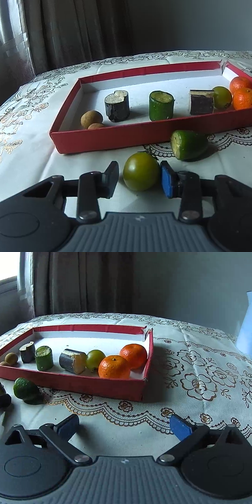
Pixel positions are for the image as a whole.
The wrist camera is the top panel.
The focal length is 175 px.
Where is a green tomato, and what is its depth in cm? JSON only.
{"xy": [141, 172], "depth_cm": 13.8}
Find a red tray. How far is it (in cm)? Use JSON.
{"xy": [168, 133], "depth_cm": 19.2}
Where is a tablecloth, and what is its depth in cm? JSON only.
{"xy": [28, 161], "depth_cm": 19.4}
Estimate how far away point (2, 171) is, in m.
0.178
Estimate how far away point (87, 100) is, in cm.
31.4
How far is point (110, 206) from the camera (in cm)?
14.0
